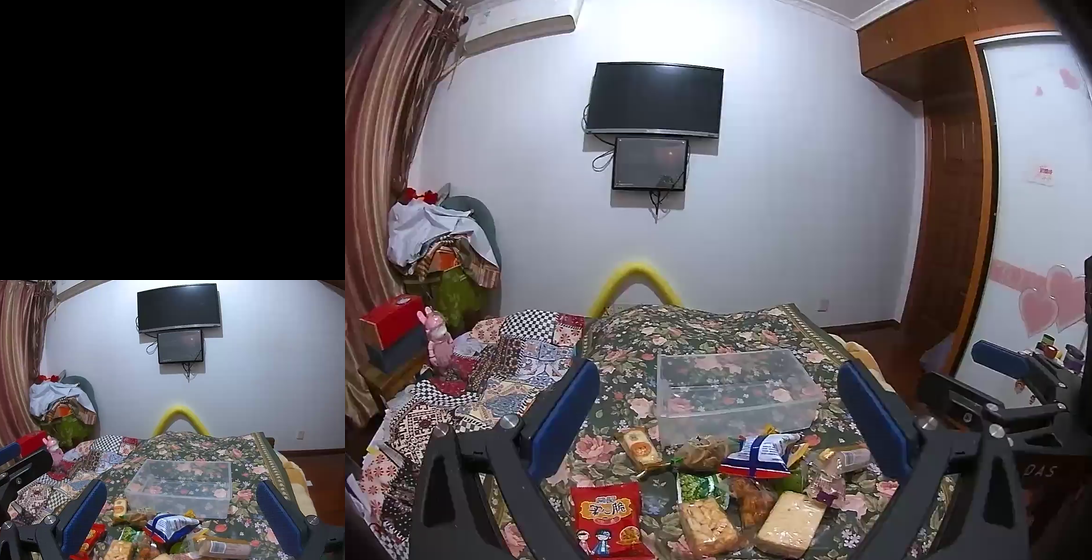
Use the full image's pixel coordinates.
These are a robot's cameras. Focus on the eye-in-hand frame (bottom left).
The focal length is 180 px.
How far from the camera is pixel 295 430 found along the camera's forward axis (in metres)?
1.504

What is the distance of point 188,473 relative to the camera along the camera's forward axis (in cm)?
52.7

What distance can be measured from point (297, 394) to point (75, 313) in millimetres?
2523

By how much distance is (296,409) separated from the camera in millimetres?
1444

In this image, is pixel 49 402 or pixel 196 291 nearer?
pixel 196 291

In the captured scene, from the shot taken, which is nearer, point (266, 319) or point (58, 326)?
point (266, 319)

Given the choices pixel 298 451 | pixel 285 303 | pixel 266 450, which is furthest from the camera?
pixel 298 451

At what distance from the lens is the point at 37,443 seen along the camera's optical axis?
95.4cm

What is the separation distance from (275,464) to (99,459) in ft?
3.244

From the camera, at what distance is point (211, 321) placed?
1.328 m

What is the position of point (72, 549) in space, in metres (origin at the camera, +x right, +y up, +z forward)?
(-0.051, -0.062, 0.060)

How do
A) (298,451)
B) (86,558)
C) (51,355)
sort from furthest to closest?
1. (51,355)
2. (298,451)
3. (86,558)

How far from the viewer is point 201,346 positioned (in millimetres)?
1403

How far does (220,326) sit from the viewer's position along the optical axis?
138.5 centimetres

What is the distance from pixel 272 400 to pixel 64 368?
7.407 ft

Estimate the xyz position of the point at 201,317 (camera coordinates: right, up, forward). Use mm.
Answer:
(232, 876, 1333)

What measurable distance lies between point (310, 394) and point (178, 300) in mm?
1521

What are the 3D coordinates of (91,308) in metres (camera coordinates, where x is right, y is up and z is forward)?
(-0.898, 1.241, 1.538)

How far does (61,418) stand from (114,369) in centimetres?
70.4

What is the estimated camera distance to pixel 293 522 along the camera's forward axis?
0.061m

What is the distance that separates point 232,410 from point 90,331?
167.6 cm

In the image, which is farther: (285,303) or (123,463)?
(285,303)

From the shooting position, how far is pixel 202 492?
1.551ft
